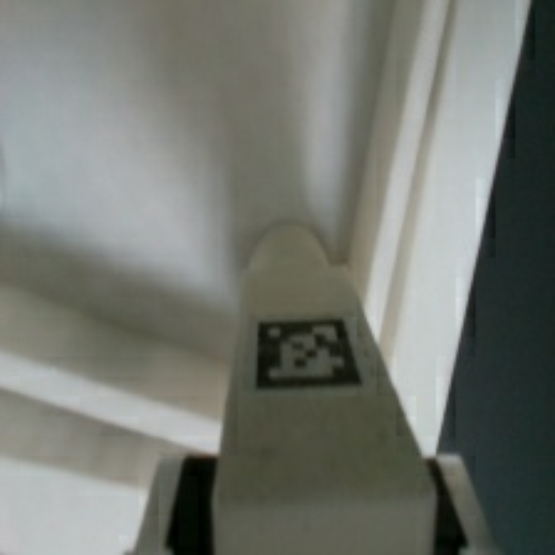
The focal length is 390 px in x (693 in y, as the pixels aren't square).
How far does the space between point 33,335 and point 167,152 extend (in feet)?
0.186

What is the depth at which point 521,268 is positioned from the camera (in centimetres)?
15.6

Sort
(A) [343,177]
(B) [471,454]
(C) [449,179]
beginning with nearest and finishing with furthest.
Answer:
(C) [449,179]
(A) [343,177]
(B) [471,454]

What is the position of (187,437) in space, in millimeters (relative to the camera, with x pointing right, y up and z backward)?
(-32, -31, -133)

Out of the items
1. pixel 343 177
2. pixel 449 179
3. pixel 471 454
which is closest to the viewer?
pixel 449 179

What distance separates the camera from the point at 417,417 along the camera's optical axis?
130mm

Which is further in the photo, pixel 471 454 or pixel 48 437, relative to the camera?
pixel 471 454

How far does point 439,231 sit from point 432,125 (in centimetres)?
1.9

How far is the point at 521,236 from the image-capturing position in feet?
0.503

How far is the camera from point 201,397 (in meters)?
0.137

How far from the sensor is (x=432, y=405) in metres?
0.129

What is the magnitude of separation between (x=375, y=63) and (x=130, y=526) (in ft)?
0.394

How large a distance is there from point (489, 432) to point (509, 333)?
0.084 ft

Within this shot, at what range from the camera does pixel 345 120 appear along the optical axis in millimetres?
136

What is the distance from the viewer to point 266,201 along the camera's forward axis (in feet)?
0.455

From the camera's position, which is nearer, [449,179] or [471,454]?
[449,179]

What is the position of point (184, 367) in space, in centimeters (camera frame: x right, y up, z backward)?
(-3.5, -1.9, -14.1)

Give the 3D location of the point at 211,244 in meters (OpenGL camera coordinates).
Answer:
(-0.025, 0.006, -0.139)

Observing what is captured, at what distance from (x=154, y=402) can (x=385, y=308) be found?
0.078m

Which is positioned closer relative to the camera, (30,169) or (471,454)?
(30,169)

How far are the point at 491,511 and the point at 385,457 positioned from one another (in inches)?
5.53

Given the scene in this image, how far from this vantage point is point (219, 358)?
0.483ft

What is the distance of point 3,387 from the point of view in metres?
0.127
